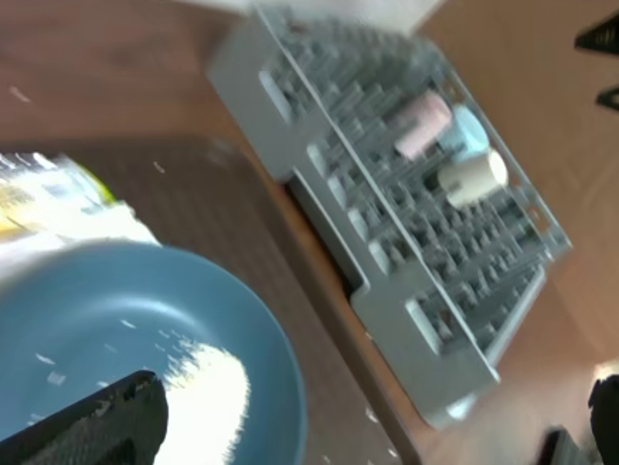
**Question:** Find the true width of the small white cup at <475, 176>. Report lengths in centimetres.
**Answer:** 7 centimetres

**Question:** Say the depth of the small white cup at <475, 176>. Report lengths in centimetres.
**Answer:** 67 centimetres

